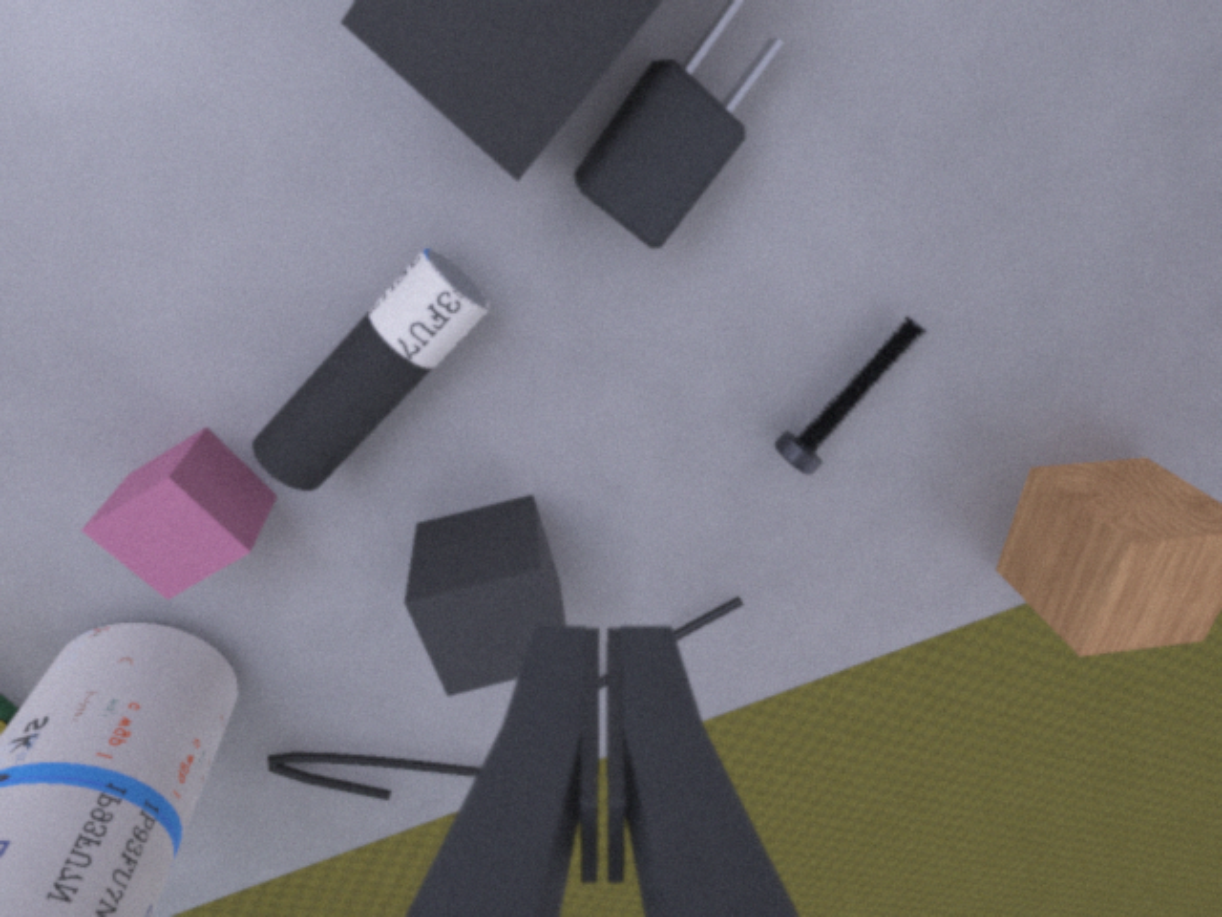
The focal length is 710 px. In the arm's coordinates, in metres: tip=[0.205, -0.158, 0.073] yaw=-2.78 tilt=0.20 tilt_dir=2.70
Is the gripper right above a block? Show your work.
Block: at (482, 591)
Spot straight below the gripper: (546, 360)
Gap right in the image ≈ -0.022 m
Gap up in the image ≈ -0.049 m
Image right, in the arm's axes = (cos(yaw), sin(yaw)) = (cos(-2.78), sin(-2.78)) = (-0.935, -0.354)
Image up, in the arm's axes = (-sin(yaw), cos(yaw)) = (0.354, -0.935)
Move = gap right · image right + gap up · image up = -0.022 · (-0.935, -0.354) + (-0.049) · (0.354, -0.935) = (0.003, 0.054) m
Goal = tip + move = (0.205, -0.158) + (0.003, 0.054) = (0.208, -0.104) m
Distance to move = √(0.003² + 0.054²) = 0.054 m
Lined up (within 0.02 m)? 0.054 ≥ 0.02, so no
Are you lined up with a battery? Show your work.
Battery: at (371, 371)
Spot straight below the gripper: (546, 360)
Gap right in the image ≈ -0.044 m
Gap up in the image ≈ 0.008 m
Image right, in the arm's axes = (cos(yaw), sin(yaw)) = (cos(-2.78), sin(-2.78)) = (-0.935, -0.354)
Image up, in the arm's axes = (-sin(yaw), cos(yaw)) = (0.354, -0.935)
Move = gap right · image right + gap up · image up = -0.044 · (-0.935, -0.354) + 0.008 · (0.354, -0.935) = (0.044, 0.008) m
Goal = tip + move = (0.205, -0.158) + (0.044, 0.008) = (0.249, -0.150) m
Distance to move = √(0.044² + 0.008²) = 0.045 m
Lined up (within 0.02 m)? 0.045 ≥ 0.02, so no
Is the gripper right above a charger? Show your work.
Charger: at (667, 142)
Spot straight below the gripper: (546, 360)
Gap right in the image ≈ 0.028 m
Gap up in the image ≈ 0.059 m
Image right, in the arm's axes = (cos(yaw), sin(yaw)) = (cos(-2.78), sin(-2.78)) = (-0.935, -0.354)
Image up, in the arm's axes = (-sin(yaw), cos(yaw)) = (0.354, -0.935)
Move = gap right · image right + gap up · image up = 0.028 · (-0.935, -0.354) + 0.059 · (0.354, -0.935) = (-0.005, -0.065) m
Goal = tip + move = (0.205, -0.158) + (-0.005, -0.065) = (0.200, -0.223) m
Distance to move = √((-0.005)² + (-0.065)²) = 0.065 m
Lined up (within 0.02 m)? 0.065 ≥ 0.02, so no
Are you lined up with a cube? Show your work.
Cube: at (184, 514)
Spot straight below the gripper: (546, 360)
Gap right in the image ≈ -0.094 m
Gap up in the image ≈ -0.024 m
Image right, in the arm's axes = (cos(yaw), sin(yaw)) = (cos(-2.78), sin(-2.78)) = (-0.935, -0.354)
Image up, in the arm's axes = (-sin(yaw), cos(yaw)) = (0.354, -0.935)
Move = gap right · image right + gap up · image up = -0.094 · (-0.935, -0.354) + (-0.024) · (0.354, -0.935) = (0.079, 0.056) m
Goal = tip + move = (0.205, -0.158) + (0.079, 0.056) = (0.284, -0.102) m
Distance to move = √(0.079² + 0.056²) = 0.097 m
Lined up (within 0.02 m)? 0.097 ≥ 0.02, so no
